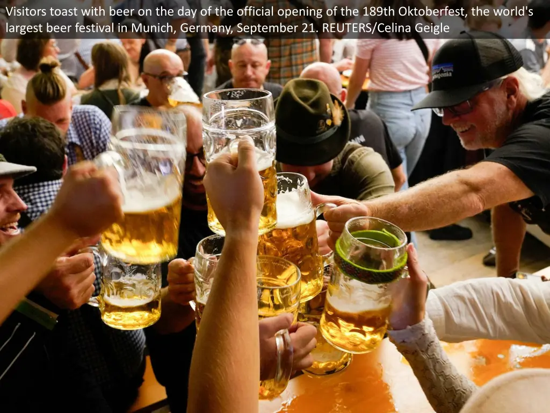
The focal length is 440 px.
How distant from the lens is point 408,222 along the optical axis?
51.8 inches

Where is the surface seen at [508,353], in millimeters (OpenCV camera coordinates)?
(616, 386, 1162)

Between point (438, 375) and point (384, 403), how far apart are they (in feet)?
0.59

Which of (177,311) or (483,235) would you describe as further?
(483,235)

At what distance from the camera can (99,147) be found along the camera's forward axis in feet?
7.75

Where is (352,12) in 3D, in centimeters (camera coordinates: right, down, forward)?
(70, -176, 398)

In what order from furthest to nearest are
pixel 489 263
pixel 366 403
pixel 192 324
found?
pixel 489 263, pixel 192 324, pixel 366 403

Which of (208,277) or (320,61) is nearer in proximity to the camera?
(208,277)

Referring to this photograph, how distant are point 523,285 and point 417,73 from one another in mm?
2009

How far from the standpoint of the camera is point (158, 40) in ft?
12.5

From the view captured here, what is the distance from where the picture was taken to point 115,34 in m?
3.94

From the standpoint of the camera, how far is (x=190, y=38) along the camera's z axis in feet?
13.2

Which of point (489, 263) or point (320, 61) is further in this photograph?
point (320, 61)

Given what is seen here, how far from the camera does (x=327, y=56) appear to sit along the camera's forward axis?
145 inches

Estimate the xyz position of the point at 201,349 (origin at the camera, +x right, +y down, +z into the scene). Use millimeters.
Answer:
(-93, 180, 557)

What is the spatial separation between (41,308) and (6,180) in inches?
15.2

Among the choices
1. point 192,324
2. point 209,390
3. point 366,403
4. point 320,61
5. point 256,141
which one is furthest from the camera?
point 320,61

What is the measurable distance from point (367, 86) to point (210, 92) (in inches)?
115

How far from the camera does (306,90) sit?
5.21 feet

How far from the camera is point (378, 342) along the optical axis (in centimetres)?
81

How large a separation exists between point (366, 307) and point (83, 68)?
4131 millimetres

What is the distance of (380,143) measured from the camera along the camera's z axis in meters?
2.09

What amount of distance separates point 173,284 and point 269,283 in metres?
0.34
